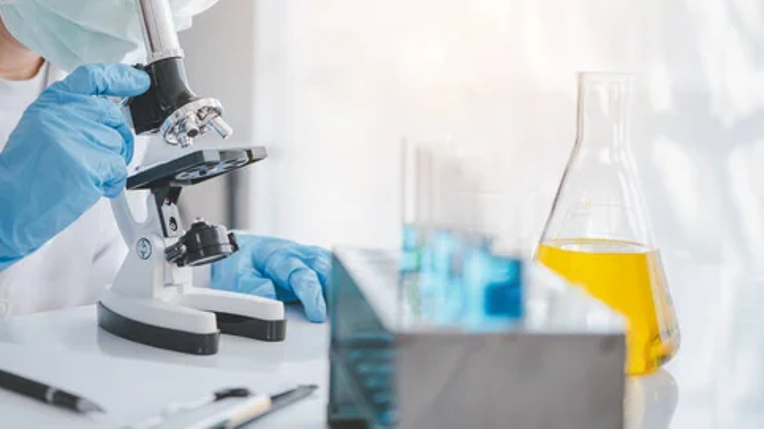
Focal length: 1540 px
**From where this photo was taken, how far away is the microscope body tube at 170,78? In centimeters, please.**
90.9

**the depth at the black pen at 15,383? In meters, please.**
0.767

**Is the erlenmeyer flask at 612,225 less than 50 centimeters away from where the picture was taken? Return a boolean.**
False

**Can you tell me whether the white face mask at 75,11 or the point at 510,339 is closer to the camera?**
point at 510,339

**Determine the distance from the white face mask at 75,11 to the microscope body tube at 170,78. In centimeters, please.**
16.7

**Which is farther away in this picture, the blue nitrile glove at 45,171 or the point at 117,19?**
point at 117,19

